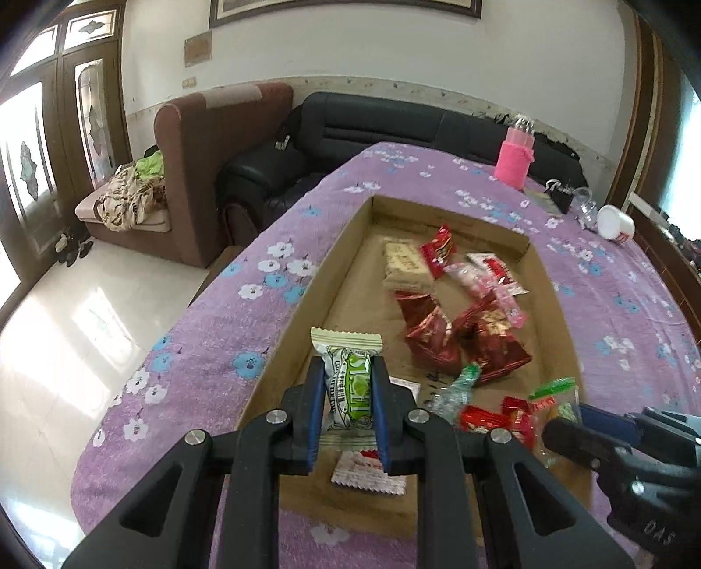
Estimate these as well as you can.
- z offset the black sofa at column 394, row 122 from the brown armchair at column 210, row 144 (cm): 28.7
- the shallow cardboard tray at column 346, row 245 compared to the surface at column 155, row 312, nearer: shallow cardboard tray at column 346, row 245
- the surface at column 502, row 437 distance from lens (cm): 6.2
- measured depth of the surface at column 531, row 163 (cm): 112.6
